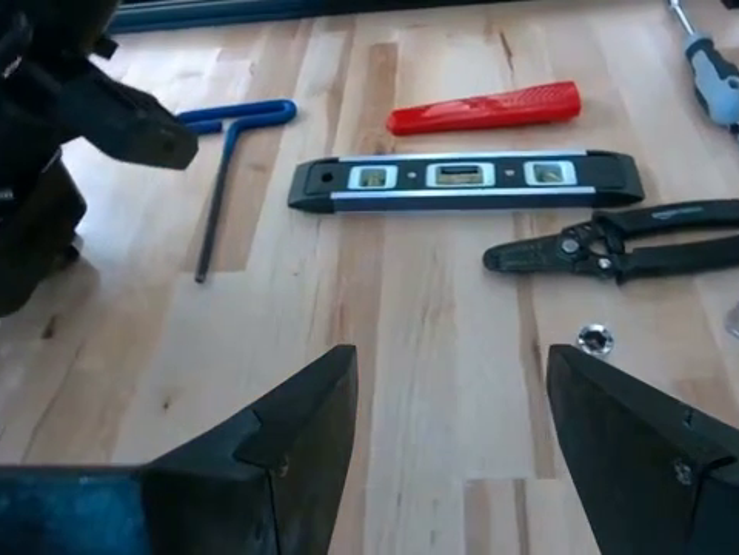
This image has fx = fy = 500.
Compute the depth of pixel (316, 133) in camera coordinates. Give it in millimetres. The camera is 397 millimetres from pixel (316, 133).
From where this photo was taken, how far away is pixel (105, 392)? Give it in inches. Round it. Somewhere near 11 inches.
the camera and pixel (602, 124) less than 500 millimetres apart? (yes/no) yes
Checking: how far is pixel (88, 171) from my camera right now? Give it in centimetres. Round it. It's 41 centimetres away.
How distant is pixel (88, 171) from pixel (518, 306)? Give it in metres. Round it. 0.35 metres or so.
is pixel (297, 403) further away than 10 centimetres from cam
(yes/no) no
